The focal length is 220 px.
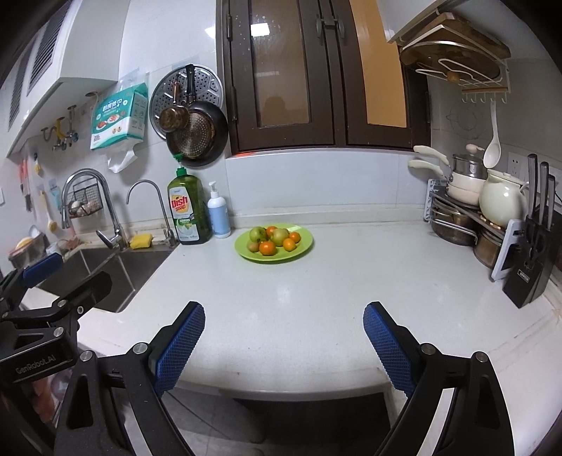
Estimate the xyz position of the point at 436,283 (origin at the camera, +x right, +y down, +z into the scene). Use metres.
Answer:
(0.351, 0.097, 0.401)

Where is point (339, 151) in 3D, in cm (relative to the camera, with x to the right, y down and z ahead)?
(18.0, -28.9, 64.0)

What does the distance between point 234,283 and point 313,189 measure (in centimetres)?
40.9

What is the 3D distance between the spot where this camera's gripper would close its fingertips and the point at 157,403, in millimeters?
95

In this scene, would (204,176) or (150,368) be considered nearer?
(150,368)

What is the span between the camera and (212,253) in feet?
2.006

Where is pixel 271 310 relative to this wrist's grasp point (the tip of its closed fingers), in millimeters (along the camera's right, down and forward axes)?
(-24, 95, 265)

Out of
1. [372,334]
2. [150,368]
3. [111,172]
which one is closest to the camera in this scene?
[150,368]

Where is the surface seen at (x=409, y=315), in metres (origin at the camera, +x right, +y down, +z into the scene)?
(0.235, 0.138, 0.338)

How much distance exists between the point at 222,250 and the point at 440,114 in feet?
2.942

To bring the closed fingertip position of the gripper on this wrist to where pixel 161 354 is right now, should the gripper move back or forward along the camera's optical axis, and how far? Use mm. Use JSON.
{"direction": "back", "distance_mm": 62}

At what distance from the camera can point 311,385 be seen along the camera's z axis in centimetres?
25.0

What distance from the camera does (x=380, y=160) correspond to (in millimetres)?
641

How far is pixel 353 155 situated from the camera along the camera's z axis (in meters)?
0.642

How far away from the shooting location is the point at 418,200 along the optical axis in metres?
0.693

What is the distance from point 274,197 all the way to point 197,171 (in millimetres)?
288

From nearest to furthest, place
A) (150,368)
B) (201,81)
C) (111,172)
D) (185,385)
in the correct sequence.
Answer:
(150,368), (185,385), (201,81), (111,172)

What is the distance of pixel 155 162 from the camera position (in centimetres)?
67.0

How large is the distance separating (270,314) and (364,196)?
528 millimetres

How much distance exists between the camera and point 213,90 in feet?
1.806

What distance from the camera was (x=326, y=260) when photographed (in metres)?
0.536

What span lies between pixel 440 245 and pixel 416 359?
65.0 centimetres

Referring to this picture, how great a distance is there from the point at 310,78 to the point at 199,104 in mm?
381

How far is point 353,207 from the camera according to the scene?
718 mm

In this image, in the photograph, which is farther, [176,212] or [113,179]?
[113,179]

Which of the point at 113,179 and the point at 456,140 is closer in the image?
the point at 456,140

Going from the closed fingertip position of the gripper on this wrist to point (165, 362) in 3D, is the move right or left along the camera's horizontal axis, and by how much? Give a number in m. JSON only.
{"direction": "left", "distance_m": 0.048}
